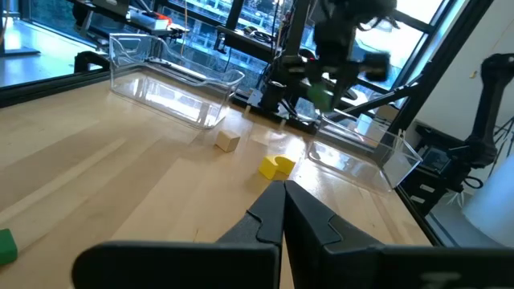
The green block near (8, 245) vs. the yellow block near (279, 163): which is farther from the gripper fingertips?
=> yellow block
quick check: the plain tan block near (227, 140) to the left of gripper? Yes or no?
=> yes
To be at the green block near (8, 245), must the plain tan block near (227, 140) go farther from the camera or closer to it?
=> closer
